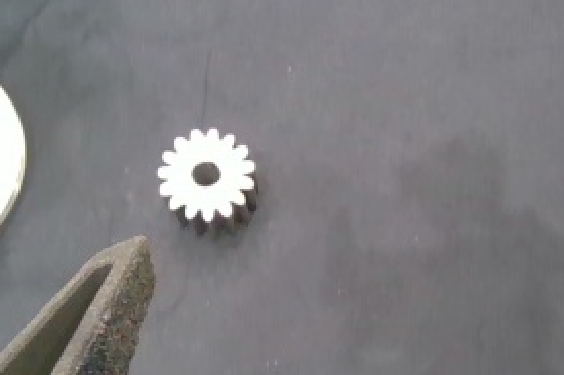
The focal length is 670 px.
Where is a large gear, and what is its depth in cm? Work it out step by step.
Location: (208, 173)
Endpoints: (207, 132), (207, 228)
Size in pixels = 228 - 132 = 96 px
True size: about 5.4 cm
Depth = focal length * true size / size in pixels = 670 * 5.4 / 96 = 37.7 cm
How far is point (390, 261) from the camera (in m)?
0.371
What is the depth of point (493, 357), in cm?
36.1
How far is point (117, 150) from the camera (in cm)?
37.9
